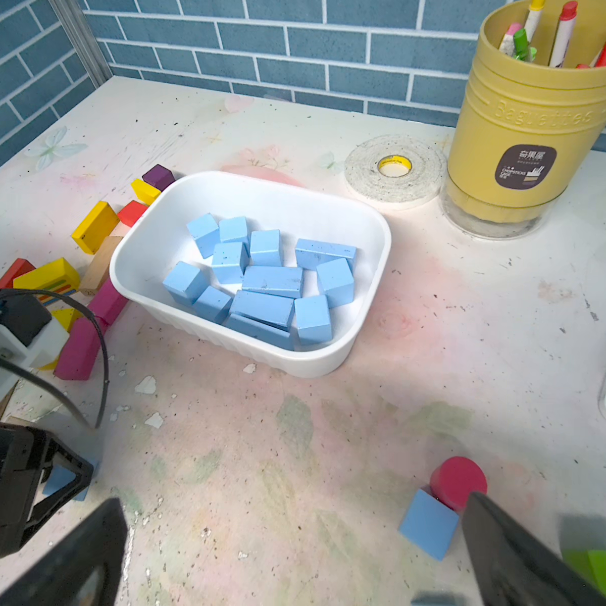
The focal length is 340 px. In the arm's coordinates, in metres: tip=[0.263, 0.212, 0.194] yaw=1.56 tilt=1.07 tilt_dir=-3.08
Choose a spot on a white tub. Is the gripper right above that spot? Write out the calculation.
White tub: pixel (268, 195)
Going straight down, the gripper lands at: (322, 544)
Error right in the image ≈ -0.038 m
Error up in the image ≈ 0.296 m
Image right, in the arm's axes = (cos(yaw), sin(yaw)) = (cos(1.56), sin(1.56)) = (0.011, 1.000)
Image up, in the arm's axes = (-sin(yaw), cos(yaw)) = (-1.000, 0.011)
Move = error right × image right + error up × image up = -0.038 × (0.011, 1.000) + 0.296 × (-1.000, 0.011) = (-0.296, -0.035) m
New position = tip + move = (0.263, 0.212) + (-0.296, -0.035) = (-0.033, 0.177) m
Length of the move = √((-0.296)² + (-0.035)²) = 0.298 m
Lined up (within 0.02 m)? 0.298 ≥ 0.02, so no
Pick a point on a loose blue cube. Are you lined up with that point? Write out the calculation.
Loose blue cube: pixel (428, 531)
Going straight down, the gripper lands at: (322, 544)
Error right in the image ≈ 0.073 m
Error up in the image ≈ 0.007 m
Image right, in the arm's axes = (cos(yaw), sin(yaw)) = (cos(1.56), sin(1.56)) = (0.011, 1.000)
Image up, in the arm's axes = (-sin(yaw), cos(yaw)) = (-1.000, 0.011)
Move = error right × image right + error up × image up = 0.073 × (0.011, 1.000) + 0.007 × (-1.000, 0.011) = (-0.006, 0.073) m
New position = tip + move = (0.263, 0.212) + (-0.006, 0.073) = (0.257, 0.285) m
Length of the move = √((-0.006)² + 0.073²) = 0.073 m
Lined up (within 0.02 m)? 0.073 ≥ 0.02, so no
